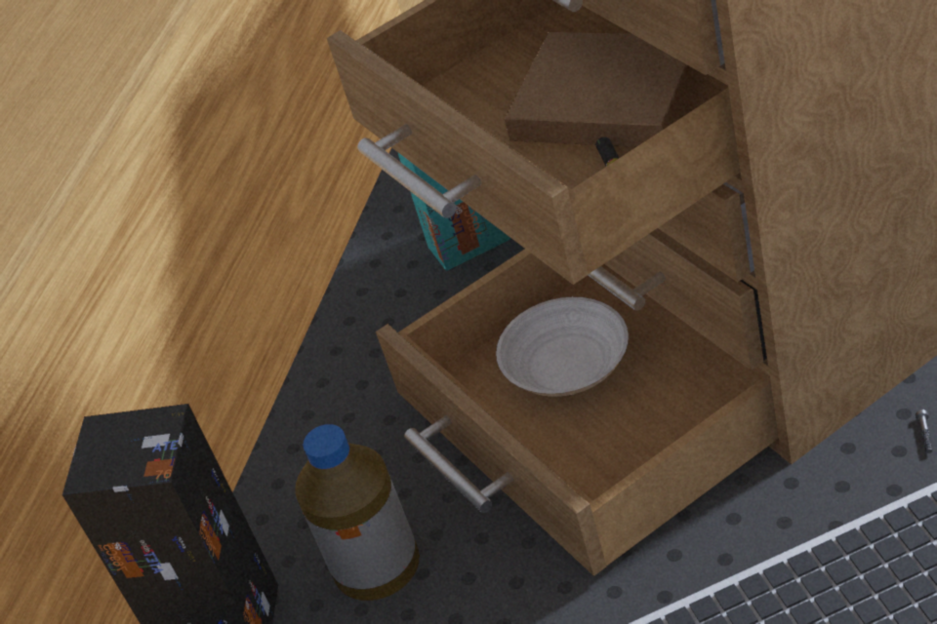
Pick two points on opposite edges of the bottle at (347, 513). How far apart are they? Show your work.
True size ≈ 6.6 cm
Opposite edges: (310, 528), (396, 494)
Size in pixels = sqrt((396 - 310)^2 + (528 - 494)^2) = 92 px
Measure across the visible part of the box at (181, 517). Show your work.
True size ≈ 10.3 cm
Opposite edges: (101, 558), (233, 492)
Size in pixels = sqrt((233 - 101)^2 + (558 - 492)^2) = 148 px
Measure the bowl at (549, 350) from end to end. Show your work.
True size ≈ 10.6 cm
Opposite edges: (500, 367), (626, 325)
Size in pixels = sqrt((626 - 500)^2 + (367 - 325)^2) = 133 px
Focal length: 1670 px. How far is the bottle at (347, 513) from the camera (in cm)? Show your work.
Distance from the camera = focal length * true size / size in pixels = 1670 * 6.6 / 92 = 119.8 cm
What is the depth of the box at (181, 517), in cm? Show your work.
Distance from the camera = focal length * true size / size in pixels = 1670 * 10.3 / 148 = 116.2 cm
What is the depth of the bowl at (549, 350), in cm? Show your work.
Distance from the camera = focal length * true size / size in pixels = 1670 * 10.6 / 133 = 133.1 cm
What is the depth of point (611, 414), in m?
1.300
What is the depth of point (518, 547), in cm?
124.5
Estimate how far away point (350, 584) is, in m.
1.230
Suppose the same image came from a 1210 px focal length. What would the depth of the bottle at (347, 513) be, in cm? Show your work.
Distance from the camera = focal length * true size / size in pixels = 1210 * 6.6 / 92 = 86.8 cm
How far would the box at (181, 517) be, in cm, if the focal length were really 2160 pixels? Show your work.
Distance from the camera = focal length * true size / size in pixels = 2160 * 10.3 / 148 = 150.3 cm
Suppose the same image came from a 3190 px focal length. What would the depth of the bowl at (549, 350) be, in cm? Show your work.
Distance from the camera = focal length * true size / size in pixels = 3190 * 10.6 / 133 = 254.2 cm
